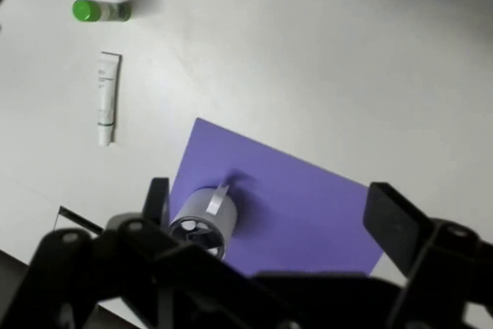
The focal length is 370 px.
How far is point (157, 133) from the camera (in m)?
0.569
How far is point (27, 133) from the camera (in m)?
0.636
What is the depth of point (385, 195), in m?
0.143
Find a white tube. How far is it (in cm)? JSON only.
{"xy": [109, 59], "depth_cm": 54.4}
